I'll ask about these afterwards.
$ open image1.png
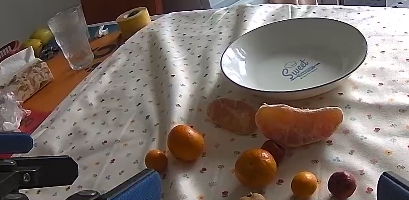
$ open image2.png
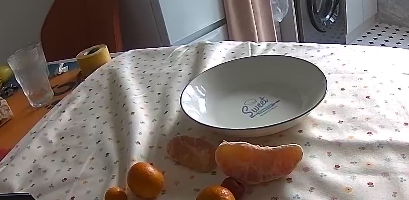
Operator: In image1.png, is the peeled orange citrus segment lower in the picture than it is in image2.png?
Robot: No
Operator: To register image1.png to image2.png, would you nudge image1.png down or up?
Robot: Down
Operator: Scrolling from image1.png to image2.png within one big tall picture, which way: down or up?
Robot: Up
